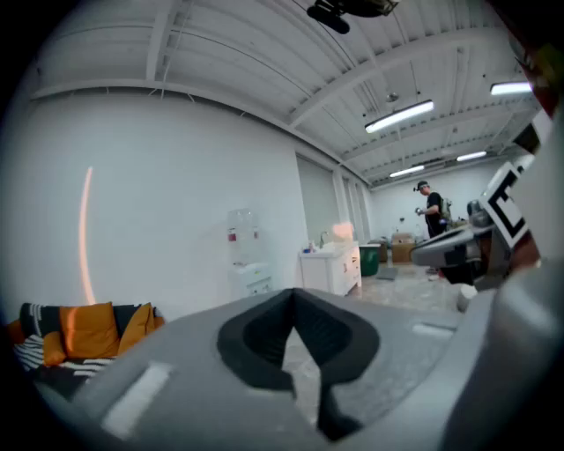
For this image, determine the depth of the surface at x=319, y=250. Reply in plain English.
Somewhere near 7.5 ft.
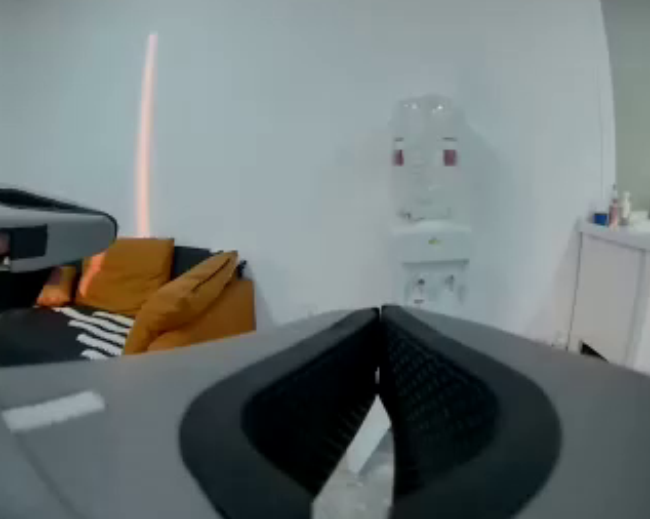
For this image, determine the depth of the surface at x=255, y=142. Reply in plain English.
Somewhere near 4.8 ft.
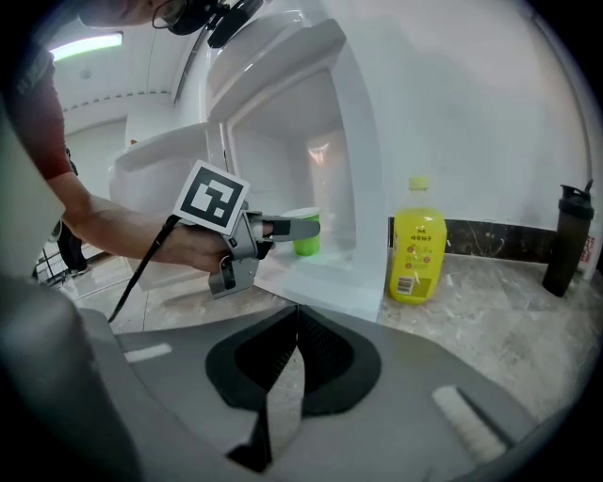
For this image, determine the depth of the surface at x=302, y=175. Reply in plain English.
Somewhere near 1.2 ft.
